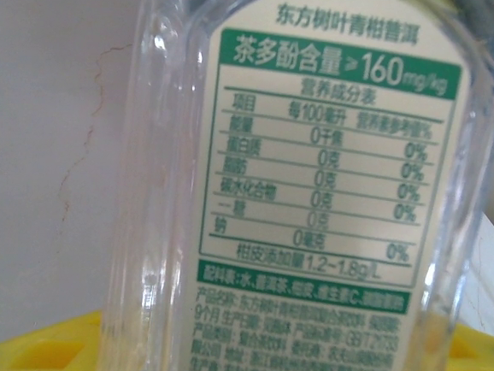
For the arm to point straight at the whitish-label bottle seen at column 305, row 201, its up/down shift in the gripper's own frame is 50 millimeters up.
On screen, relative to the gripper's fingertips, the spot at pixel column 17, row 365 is lower.
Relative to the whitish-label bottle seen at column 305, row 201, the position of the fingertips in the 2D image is lower.
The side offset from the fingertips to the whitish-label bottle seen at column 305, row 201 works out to 8 millimeters right.
